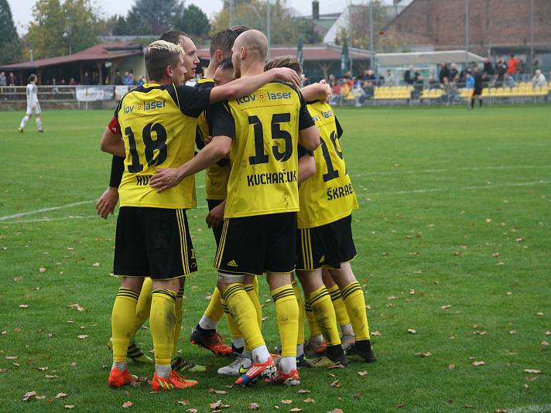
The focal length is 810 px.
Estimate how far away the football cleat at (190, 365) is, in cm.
558.2
